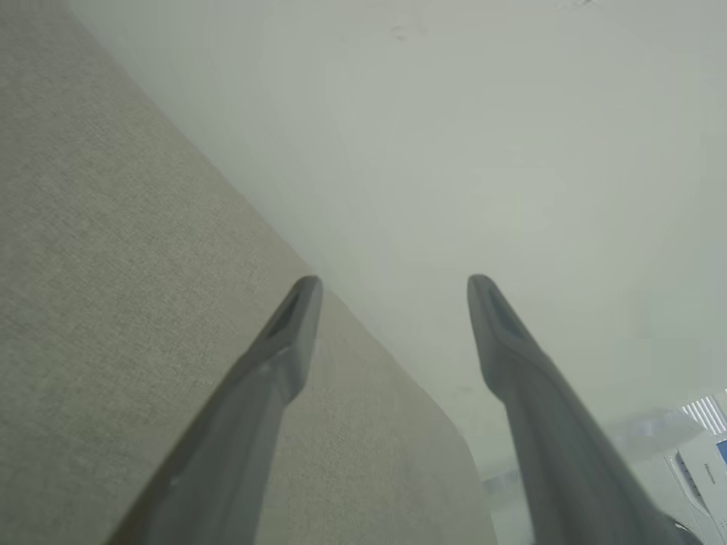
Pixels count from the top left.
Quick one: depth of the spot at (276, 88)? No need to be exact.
52 cm
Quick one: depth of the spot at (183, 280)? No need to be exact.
28 cm
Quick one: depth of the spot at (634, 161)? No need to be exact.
60 cm
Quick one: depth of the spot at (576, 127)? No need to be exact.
56 cm
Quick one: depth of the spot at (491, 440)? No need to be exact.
106 cm
